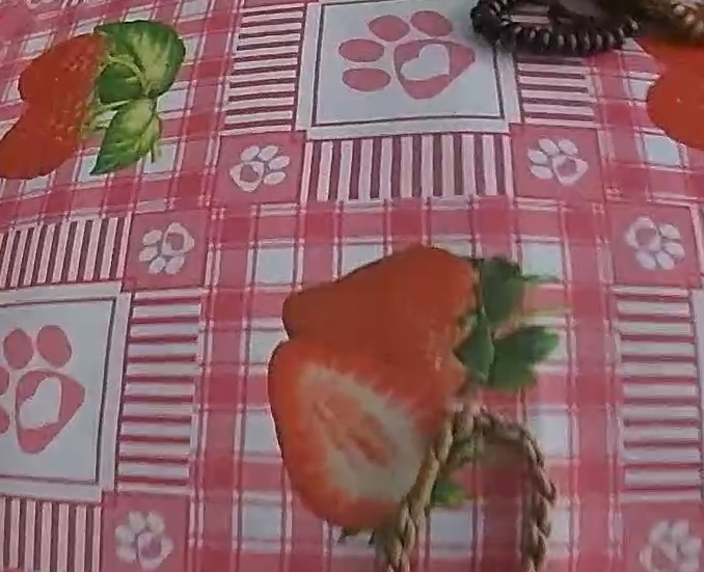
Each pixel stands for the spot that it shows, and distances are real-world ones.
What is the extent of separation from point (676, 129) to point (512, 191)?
2.68 inches

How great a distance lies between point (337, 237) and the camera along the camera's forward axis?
0.20 metres

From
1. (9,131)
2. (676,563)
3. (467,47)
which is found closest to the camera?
(676,563)

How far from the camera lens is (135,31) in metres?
0.25

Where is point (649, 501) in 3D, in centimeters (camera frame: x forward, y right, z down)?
(16.1, 8.5, 5.9)

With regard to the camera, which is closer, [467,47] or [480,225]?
[480,225]

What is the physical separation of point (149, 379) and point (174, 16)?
157 mm

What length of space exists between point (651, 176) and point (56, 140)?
22.2cm

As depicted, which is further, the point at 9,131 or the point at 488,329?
the point at 9,131

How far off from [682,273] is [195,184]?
0.16 m

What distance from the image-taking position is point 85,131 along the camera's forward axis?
23.5cm

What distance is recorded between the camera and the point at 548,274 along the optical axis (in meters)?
0.19

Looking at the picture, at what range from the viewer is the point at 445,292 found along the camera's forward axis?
0.627 ft

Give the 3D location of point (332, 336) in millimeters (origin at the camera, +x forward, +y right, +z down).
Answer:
(191, -6, 15)

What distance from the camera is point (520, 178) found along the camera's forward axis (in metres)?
0.20

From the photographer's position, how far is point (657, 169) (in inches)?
7.76

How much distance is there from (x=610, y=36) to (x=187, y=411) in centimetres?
19.6

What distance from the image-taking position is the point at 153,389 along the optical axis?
19.3 cm

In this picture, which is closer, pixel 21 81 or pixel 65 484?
pixel 65 484

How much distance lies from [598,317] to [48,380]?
0.589 feet

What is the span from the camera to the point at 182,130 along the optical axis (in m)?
0.23

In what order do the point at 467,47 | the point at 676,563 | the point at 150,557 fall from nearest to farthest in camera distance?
the point at 676,563
the point at 150,557
the point at 467,47

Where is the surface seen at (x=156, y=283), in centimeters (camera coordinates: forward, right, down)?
(20.6, -6.5, -0.2)
